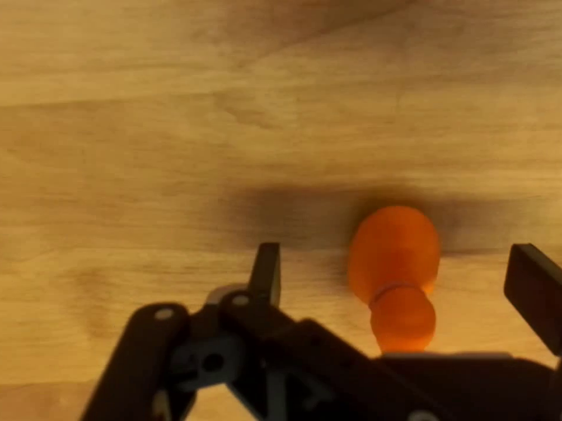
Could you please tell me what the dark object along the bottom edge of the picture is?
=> A black robotic gripper.
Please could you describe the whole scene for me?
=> The camera looks down on a light wooden surface with visible grain. A bright orange object with two rounded parts sits right of centre, casting a soft shadow. Black gripper parts with visible screws reach in from the bottom and right edges.
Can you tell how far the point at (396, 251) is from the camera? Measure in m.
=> 0.151 m
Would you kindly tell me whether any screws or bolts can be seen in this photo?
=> Yes, there are some.
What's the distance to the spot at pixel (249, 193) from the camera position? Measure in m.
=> 0.173 m
